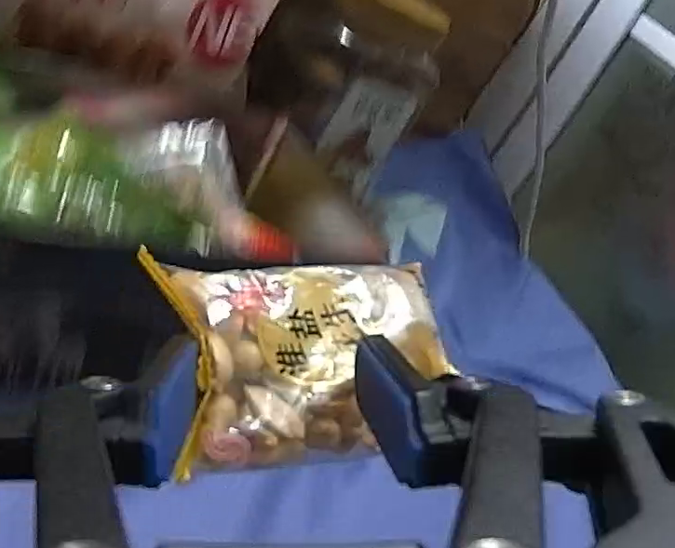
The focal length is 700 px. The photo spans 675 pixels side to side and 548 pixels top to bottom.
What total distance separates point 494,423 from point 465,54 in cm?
55.2

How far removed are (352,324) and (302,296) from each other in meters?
0.015

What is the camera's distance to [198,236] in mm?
246

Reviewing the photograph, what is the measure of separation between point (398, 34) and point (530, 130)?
0.953ft

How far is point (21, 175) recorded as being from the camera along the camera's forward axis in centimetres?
21.9

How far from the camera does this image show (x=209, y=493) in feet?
0.835

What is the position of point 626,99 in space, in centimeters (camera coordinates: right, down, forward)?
(27.1, -15.5, 59.0)

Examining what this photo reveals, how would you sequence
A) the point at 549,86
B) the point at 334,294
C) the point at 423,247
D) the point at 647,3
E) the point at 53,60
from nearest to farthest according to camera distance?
1. the point at 334,294
2. the point at 53,60
3. the point at 423,247
4. the point at 647,3
5. the point at 549,86

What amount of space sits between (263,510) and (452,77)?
1.501 ft

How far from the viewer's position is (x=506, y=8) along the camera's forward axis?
580mm

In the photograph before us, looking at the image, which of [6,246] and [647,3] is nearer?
[6,246]

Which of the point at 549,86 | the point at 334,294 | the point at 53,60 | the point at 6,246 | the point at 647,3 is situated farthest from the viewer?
the point at 549,86

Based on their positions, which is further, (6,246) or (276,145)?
(276,145)

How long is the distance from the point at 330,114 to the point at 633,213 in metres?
0.336

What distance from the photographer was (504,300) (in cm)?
50.8

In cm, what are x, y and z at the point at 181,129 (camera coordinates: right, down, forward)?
(-7.4, -6.8, 31.7)

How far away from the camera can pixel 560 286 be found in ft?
2.128

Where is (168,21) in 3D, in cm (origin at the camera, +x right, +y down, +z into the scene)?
(-8.4, -12.6, 32.3)

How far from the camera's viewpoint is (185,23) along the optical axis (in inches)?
12.95

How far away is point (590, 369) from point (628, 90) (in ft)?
0.871

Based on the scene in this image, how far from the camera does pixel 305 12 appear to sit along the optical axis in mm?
397

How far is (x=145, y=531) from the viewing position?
22.9cm
